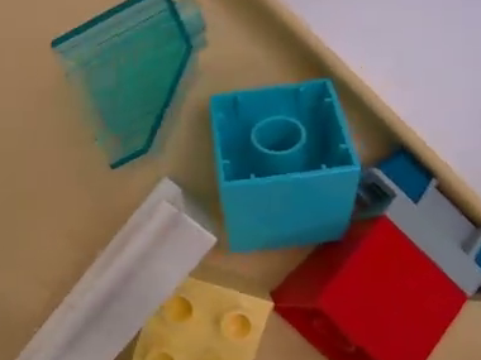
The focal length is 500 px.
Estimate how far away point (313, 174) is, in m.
0.111
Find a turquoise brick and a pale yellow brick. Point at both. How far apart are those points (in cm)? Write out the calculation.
Turquoise brick: pixel (282, 162), depth ≈ 12.0 cm
Pale yellow brick: pixel (198, 350), depth ≈ 13.6 cm
Difference across the image ≈ 5.3 cm
Depth difference = 13.6 - 12.0 = 1.6 cm
Distance = √(difference across the image² + depth difference²) = √(5.3² + 1.6²) = 5.5 cm
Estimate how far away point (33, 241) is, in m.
0.154
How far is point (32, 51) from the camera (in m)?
0.141
